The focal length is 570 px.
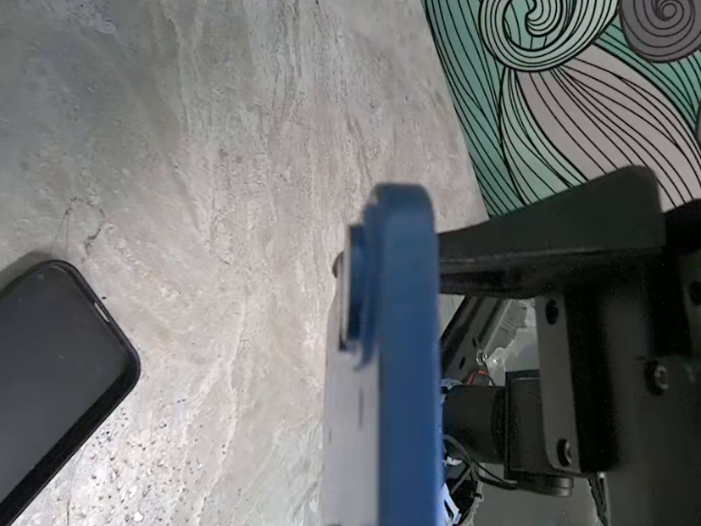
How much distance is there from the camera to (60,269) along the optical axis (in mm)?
284

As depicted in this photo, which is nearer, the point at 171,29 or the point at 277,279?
the point at 171,29

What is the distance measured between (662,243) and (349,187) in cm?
35.4

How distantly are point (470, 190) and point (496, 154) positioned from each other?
112 millimetres

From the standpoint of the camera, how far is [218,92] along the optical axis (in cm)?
36.9

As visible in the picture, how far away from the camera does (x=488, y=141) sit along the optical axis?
2.392 ft

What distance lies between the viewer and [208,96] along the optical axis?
364 mm

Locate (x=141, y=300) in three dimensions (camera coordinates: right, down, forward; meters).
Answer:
(-0.113, 0.018, 0.318)

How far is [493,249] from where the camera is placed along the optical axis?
13.5cm

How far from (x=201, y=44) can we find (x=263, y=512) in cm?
27.8

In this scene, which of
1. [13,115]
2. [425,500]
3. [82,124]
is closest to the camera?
[425,500]

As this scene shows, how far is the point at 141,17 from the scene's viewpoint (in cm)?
33.0

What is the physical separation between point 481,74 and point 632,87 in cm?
17.5

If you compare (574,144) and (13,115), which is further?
(574,144)

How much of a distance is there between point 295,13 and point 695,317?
38.0cm

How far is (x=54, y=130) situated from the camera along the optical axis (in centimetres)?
28.8

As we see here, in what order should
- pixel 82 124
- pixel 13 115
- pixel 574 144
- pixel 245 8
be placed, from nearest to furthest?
1. pixel 13 115
2. pixel 82 124
3. pixel 245 8
4. pixel 574 144

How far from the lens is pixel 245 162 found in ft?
1.259

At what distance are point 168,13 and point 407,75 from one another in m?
0.277

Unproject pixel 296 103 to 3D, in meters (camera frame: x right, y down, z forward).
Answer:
(-0.040, -0.114, 0.428)

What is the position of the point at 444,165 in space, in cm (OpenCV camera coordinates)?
(10.3, -10.0, 60.9)

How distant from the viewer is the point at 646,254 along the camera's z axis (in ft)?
0.429
